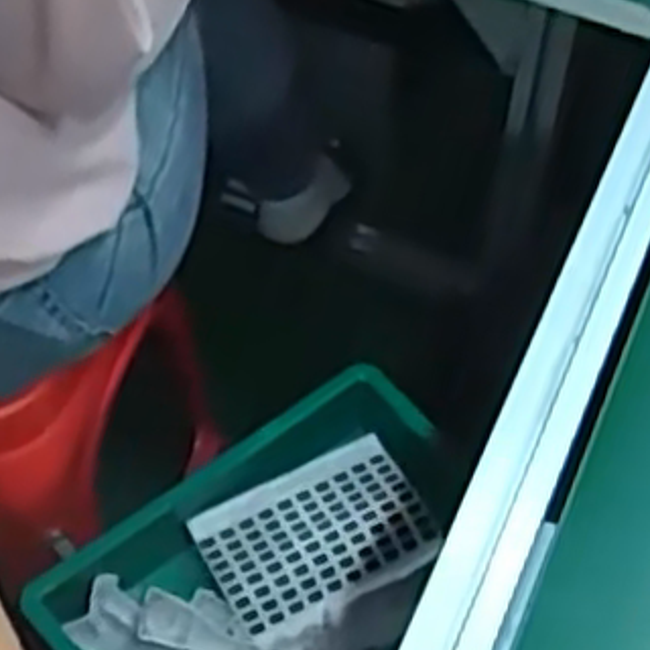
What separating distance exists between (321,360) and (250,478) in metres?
0.471

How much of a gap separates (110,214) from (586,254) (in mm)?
348

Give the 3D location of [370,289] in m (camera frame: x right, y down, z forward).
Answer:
(0.055, -0.039, 1.549)

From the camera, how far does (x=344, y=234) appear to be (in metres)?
1.573

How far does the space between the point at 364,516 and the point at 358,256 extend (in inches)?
22.40

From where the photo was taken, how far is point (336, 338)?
1.550 meters

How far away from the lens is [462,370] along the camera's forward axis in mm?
1469

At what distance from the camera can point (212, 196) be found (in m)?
1.658

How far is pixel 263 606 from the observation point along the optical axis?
1045 mm

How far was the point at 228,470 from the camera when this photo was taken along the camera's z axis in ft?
3.601

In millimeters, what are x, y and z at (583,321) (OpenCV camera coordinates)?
(141, -2, 711)

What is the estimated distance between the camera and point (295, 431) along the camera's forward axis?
111.5 cm

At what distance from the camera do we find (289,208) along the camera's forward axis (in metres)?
1.533

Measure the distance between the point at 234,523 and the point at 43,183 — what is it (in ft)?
1.122

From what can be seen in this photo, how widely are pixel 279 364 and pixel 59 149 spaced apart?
730 millimetres

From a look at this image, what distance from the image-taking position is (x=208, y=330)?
160.0 centimetres

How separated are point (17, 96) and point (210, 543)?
1.344ft

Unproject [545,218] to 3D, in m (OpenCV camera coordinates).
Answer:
(0.230, -0.110, 1.374)
